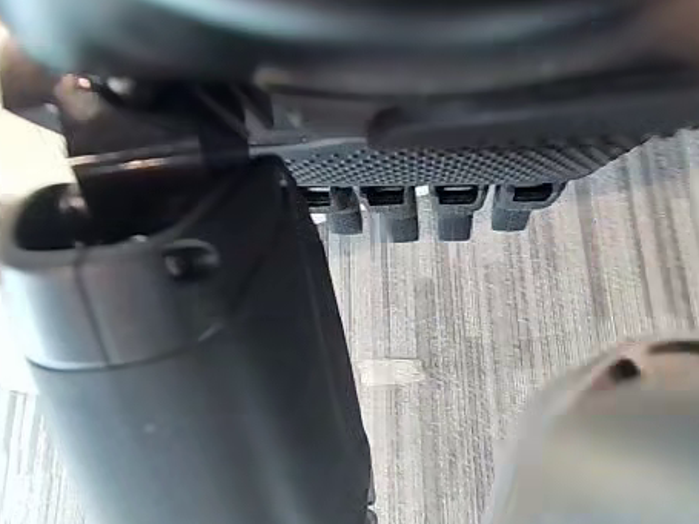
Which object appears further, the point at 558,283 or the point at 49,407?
the point at 558,283

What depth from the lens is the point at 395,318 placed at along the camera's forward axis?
678 mm

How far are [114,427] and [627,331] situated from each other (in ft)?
1.922

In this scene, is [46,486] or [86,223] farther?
[46,486]

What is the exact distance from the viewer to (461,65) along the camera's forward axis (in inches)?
1.64

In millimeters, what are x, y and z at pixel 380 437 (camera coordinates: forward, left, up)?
(633, -43, -247)

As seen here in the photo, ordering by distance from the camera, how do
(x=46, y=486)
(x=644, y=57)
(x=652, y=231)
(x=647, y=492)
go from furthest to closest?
(x=46, y=486), (x=652, y=231), (x=647, y=492), (x=644, y=57)

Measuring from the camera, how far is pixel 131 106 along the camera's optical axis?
0.046 m

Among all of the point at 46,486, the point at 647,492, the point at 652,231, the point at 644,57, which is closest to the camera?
the point at 644,57

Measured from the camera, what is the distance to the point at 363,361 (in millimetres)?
683

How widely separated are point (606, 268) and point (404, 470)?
37.4cm

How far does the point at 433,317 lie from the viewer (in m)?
0.648

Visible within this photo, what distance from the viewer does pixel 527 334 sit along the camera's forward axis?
1.873ft

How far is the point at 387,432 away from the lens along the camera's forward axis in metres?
0.630

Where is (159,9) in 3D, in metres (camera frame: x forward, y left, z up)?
(0.040, 0.015, 0.020)

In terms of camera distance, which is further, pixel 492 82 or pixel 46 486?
pixel 46 486

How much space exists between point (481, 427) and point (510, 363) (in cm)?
9.2

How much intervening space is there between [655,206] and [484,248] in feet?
0.710

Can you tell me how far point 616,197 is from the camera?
563 mm

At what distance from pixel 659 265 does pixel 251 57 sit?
0.604 m

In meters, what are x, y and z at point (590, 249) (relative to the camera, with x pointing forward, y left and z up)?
(0.561, -0.308, 0.016)

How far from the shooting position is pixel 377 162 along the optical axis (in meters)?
0.062

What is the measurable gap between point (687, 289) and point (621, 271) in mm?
73
